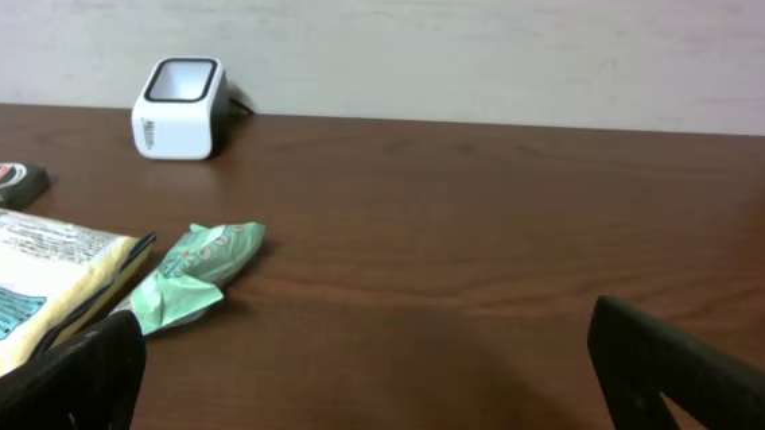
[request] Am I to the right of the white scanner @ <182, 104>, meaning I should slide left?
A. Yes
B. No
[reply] A
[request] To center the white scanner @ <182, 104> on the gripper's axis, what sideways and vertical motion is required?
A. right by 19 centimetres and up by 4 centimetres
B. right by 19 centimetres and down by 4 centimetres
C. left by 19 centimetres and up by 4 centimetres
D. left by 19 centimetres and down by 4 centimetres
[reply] D
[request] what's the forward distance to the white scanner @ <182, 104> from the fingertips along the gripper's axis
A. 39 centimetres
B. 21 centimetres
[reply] A
